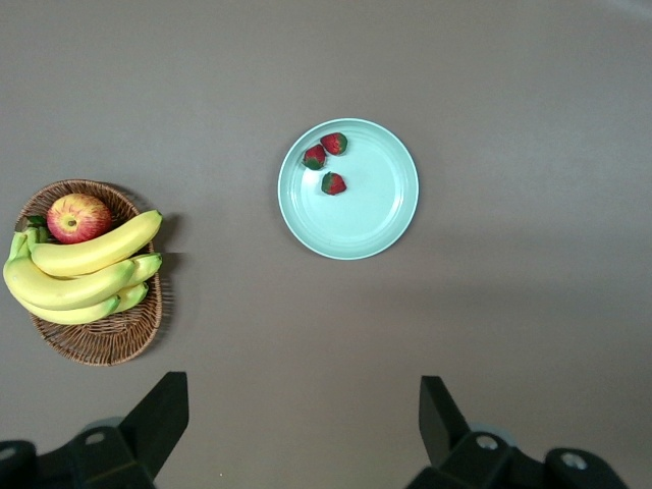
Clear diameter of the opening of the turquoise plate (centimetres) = 19
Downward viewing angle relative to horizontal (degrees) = 82
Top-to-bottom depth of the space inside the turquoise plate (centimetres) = 2
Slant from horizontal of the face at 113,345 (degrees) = 35
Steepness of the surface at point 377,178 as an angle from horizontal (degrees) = 3
